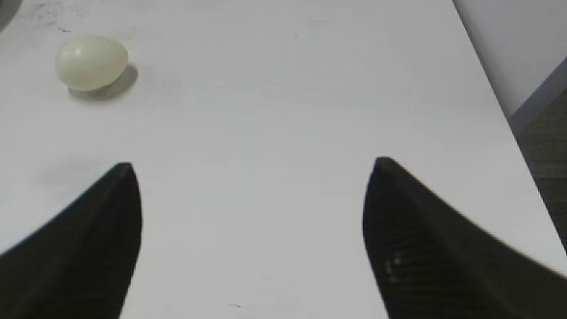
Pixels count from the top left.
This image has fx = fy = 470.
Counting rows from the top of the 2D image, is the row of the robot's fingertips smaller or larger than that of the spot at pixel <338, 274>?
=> smaller
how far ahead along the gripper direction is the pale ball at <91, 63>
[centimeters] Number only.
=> 27
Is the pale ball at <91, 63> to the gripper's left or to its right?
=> left
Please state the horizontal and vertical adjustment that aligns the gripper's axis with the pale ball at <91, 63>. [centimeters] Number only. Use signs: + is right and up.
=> [-13, -6]
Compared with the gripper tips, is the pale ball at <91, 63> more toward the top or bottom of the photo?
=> top
